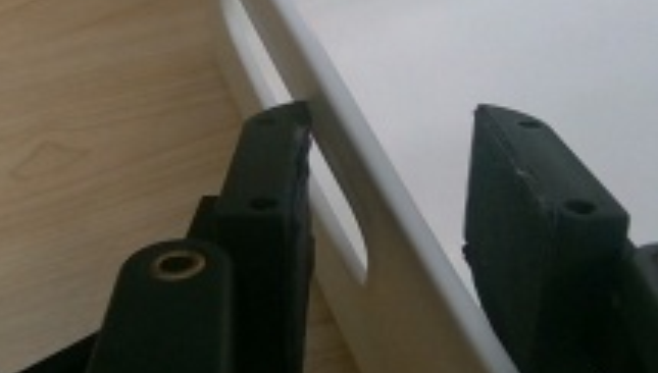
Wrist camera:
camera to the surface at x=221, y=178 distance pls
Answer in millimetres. about 190 millimetres
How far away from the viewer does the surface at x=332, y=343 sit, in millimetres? about 167 millimetres
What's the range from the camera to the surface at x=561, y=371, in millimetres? about 81 millimetres
